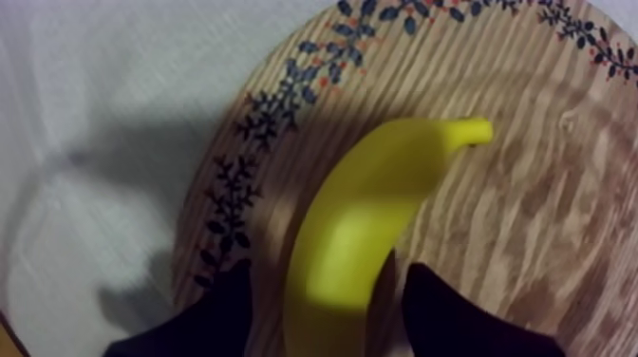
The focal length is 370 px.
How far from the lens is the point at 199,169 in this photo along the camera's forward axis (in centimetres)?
14.8

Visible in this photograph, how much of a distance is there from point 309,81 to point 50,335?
223 millimetres

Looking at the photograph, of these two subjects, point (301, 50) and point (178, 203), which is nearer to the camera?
point (301, 50)

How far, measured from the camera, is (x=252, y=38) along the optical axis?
0.525ft

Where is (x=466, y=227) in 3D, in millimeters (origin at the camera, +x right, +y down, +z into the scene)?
(69, 21, 162)

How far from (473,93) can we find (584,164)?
0.076m

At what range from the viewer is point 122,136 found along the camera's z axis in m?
0.165

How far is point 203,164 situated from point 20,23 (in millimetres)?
173

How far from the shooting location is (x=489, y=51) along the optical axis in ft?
0.490

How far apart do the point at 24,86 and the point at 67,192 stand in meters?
0.075

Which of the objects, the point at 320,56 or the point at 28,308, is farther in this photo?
the point at 28,308

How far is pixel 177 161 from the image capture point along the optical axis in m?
0.165

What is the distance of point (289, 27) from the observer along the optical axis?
0.159m

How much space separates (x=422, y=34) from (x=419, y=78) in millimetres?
20

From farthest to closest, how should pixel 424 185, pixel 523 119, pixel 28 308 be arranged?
pixel 28 308
pixel 523 119
pixel 424 185

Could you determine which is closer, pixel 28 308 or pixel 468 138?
pixel 468 138

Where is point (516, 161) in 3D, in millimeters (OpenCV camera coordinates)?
(94, -10, 158)

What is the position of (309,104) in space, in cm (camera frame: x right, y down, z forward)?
(-0.4, -3.1, 14.9)

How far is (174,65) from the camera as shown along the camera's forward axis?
162 millimetres

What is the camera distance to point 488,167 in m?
0.159

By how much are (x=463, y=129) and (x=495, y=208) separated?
0.147 ft

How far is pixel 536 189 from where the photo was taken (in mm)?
159

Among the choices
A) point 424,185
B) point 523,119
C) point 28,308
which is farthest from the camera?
point 28,308
